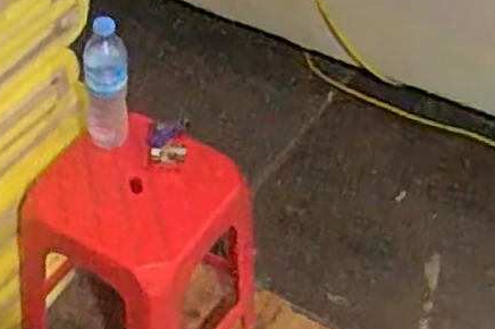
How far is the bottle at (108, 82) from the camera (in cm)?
122.2
